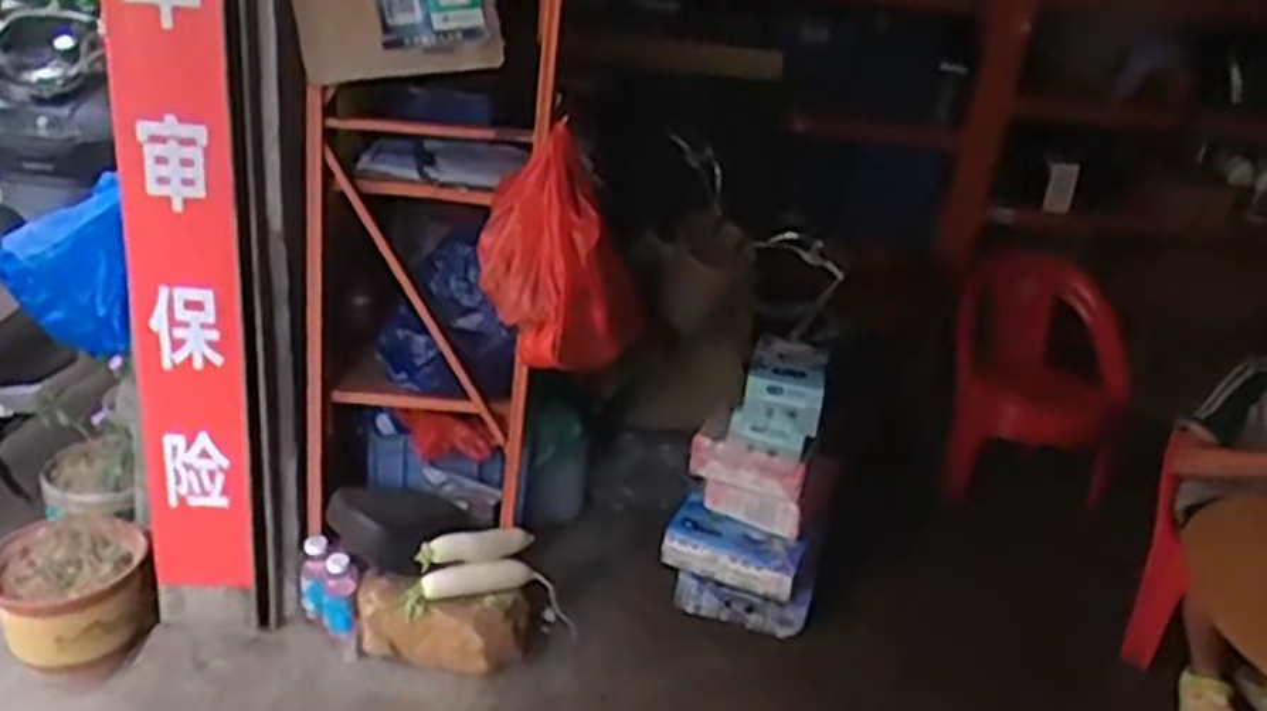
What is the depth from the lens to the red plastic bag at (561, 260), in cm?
183.5
